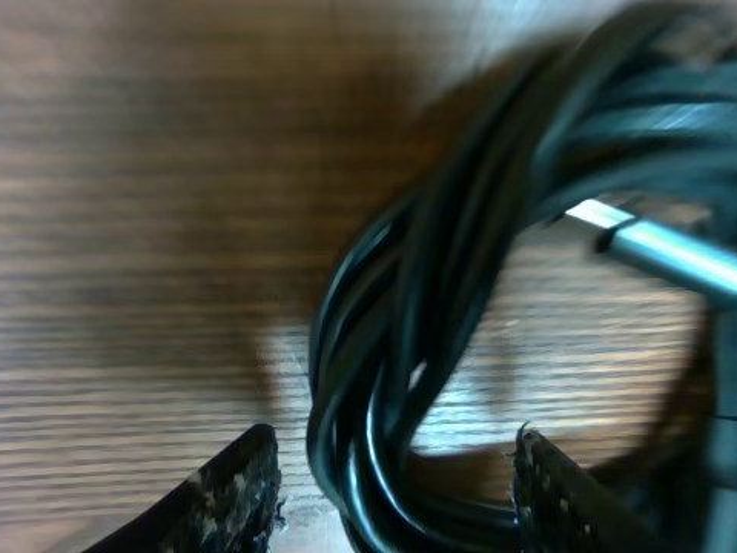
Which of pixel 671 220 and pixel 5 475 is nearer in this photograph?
pixel 671 220

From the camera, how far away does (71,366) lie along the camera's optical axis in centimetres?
10.0

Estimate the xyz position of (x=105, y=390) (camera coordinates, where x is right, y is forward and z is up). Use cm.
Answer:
(-5.2, 10.3, -2.3)

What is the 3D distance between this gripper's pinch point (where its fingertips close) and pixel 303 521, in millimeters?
39

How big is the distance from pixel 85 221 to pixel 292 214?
3.5 centimetres

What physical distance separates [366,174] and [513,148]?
24 mm

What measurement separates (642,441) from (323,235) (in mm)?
85

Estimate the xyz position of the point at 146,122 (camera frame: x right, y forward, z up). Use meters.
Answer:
(-0.035, 0.081, 0.024)

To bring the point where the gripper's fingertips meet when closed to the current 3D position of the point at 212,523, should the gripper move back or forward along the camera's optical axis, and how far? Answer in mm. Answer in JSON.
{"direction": "back", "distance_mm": 31}

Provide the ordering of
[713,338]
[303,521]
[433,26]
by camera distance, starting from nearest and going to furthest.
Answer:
1. [433,26]
2. [713,338]
3. [303,521]

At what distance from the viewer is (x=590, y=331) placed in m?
0.096

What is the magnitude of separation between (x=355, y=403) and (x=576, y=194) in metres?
0.053

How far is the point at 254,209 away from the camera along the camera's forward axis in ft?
0.284

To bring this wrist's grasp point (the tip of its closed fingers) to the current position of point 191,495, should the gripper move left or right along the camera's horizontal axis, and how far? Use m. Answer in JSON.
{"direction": "left", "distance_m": 0.029}

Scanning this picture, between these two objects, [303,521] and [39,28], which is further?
[303,521]

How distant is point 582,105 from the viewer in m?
0.072

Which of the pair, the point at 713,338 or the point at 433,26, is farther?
the point at 713,338

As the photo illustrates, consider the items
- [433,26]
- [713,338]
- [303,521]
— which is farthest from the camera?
[303,521]

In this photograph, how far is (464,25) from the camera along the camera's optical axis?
2.92 inches

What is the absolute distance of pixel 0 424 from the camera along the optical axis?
106 mm

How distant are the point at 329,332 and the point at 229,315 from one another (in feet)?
0.063

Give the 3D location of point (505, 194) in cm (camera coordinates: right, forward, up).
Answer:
(2.2, 7.7, 1.3)

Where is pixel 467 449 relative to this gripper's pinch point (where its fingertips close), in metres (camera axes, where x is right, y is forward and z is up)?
(0.016, 0.014, -0.004)

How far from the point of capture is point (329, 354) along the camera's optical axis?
92 millimetres

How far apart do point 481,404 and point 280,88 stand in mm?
72

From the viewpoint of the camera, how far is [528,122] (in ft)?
0.244

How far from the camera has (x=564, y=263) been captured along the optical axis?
90 millimetres
